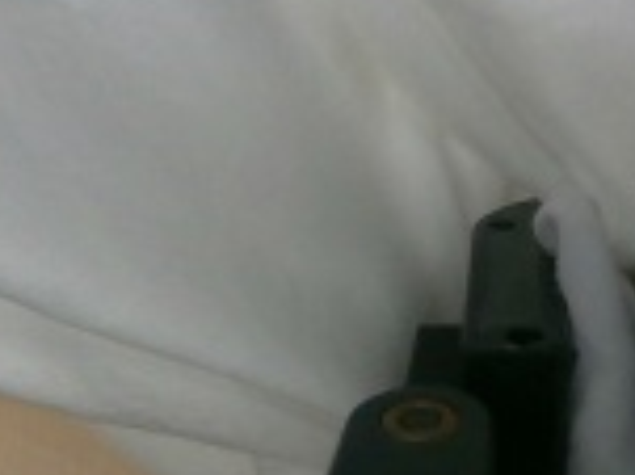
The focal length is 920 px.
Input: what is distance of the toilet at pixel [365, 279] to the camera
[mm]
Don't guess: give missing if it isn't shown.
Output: missing
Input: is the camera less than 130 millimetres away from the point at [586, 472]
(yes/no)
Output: yes
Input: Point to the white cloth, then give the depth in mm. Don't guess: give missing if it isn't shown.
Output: [250, 52], 128 millimetres
